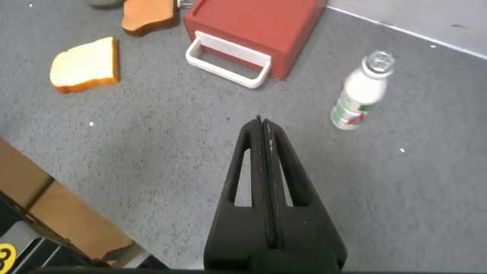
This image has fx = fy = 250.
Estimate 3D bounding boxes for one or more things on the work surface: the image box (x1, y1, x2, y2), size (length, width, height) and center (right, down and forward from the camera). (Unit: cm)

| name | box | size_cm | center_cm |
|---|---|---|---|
| white bottle | [330, 51, 395, 130] | [4.2, 3.9, 14.6] | [15.4, -4.8, 34.0] |

